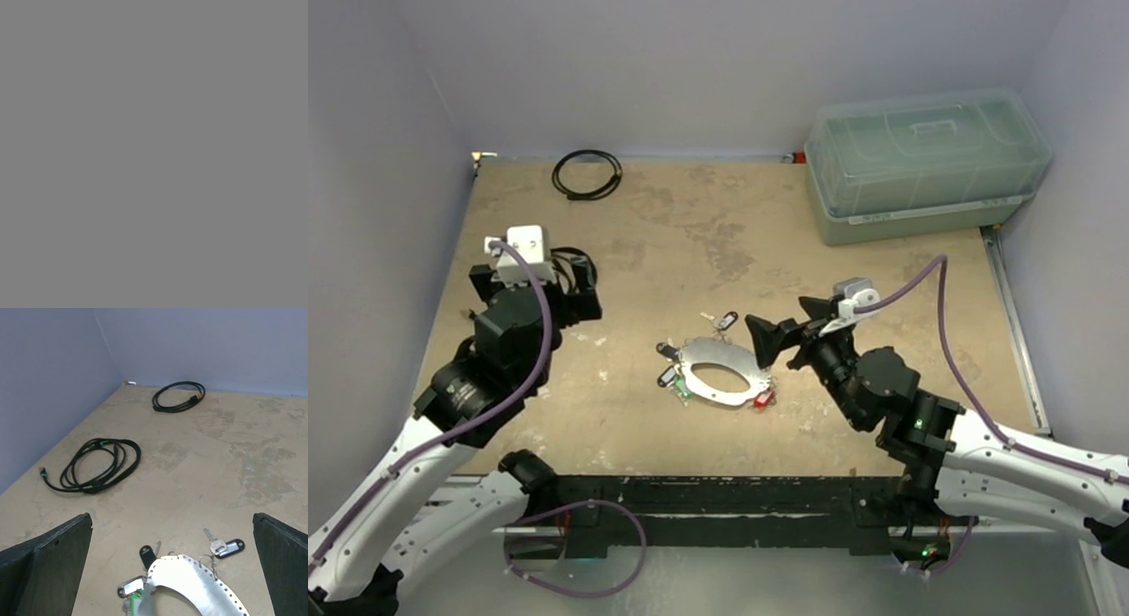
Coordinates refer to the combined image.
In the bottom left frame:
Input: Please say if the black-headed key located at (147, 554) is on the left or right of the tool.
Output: left
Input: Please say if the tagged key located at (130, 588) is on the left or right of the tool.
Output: left
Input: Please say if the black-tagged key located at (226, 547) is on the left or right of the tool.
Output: right
